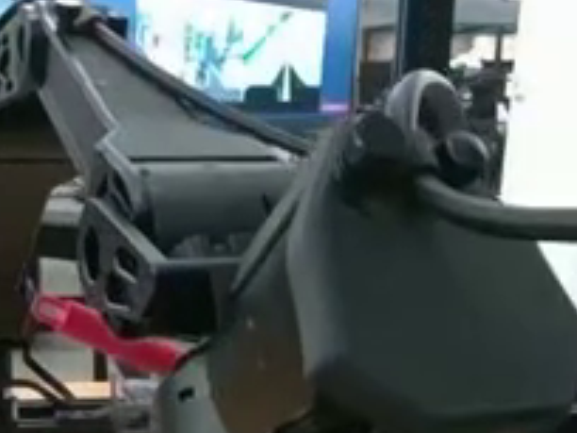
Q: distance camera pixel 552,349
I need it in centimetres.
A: It's roughly 20.1 centimetres from the lens.
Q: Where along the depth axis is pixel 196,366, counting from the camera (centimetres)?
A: Roughly 25.9 centimetres.
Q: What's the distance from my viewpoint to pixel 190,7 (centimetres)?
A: 113.7 centimetres from the camera.
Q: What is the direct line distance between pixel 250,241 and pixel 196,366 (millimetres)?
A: Around 42 millimetres.
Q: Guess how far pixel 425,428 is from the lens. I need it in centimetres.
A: Maybe 18.3 centimetres.
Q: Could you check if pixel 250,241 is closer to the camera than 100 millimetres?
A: No.
